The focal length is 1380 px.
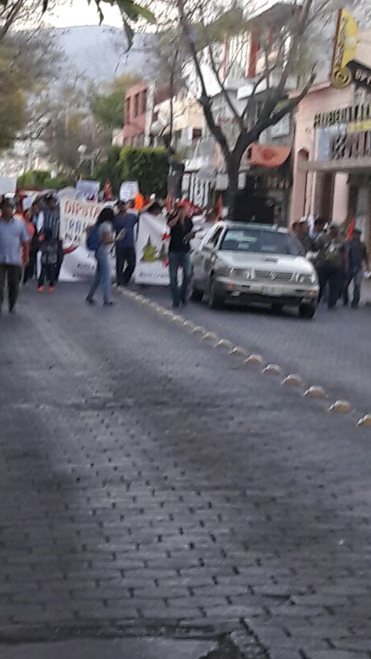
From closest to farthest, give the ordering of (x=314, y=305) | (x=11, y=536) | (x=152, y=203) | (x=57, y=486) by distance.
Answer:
(x=11, y=536), (x=57, y=486), (x=314, y=305), (x=152, y=203)

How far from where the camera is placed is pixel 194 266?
26339 mm

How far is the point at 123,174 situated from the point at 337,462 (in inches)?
2680

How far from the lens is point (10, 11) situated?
118 ft

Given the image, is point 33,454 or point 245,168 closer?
point 33,454

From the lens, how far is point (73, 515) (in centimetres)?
770

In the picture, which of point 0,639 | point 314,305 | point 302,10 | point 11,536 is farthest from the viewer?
point 302,10

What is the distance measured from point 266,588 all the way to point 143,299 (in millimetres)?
19575

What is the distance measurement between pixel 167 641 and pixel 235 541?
5.62 feet

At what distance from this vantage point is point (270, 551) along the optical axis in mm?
6994

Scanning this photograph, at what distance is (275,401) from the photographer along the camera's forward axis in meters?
12.6

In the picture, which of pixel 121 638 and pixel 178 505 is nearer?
pixel 121 638

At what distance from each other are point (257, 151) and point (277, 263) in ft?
82.5

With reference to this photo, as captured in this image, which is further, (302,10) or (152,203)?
(302,10)

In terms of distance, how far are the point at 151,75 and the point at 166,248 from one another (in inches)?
1138

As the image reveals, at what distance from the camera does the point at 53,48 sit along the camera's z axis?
5147cm

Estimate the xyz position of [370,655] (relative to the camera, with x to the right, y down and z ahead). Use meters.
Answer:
(0.72, 1.27, 5.37)

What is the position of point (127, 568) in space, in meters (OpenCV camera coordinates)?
(-0.28, 1.14, 6.59)

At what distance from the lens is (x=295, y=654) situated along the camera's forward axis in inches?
211

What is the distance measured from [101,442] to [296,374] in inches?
197

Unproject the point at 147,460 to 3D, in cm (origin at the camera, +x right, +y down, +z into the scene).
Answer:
(-26, 90, 944)

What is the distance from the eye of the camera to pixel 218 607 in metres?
6.01

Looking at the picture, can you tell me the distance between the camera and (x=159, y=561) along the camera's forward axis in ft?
22.2
